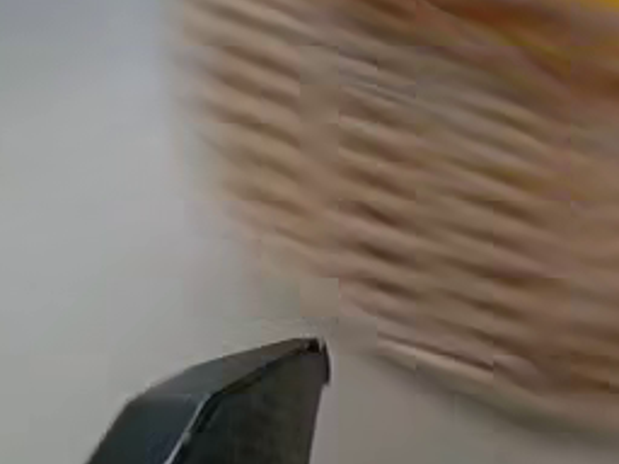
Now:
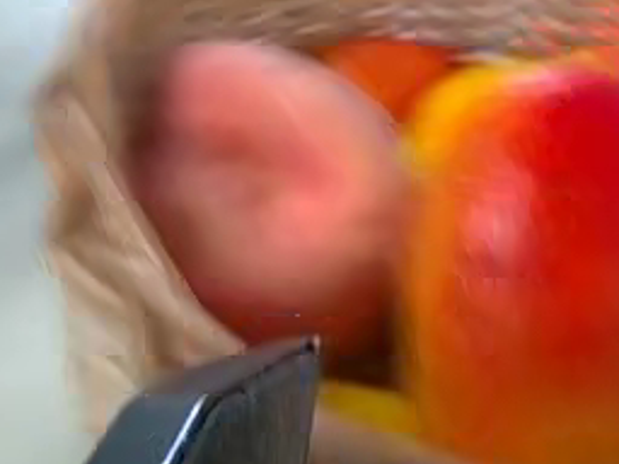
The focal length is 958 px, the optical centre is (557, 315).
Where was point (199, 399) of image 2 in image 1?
on the gripper
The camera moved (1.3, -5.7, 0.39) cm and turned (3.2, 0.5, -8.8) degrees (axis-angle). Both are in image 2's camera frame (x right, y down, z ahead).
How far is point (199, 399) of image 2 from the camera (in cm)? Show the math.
Match in image 1: it moves with the camera, so can't triangulate
Depth by eye ≈ 7.5 cm
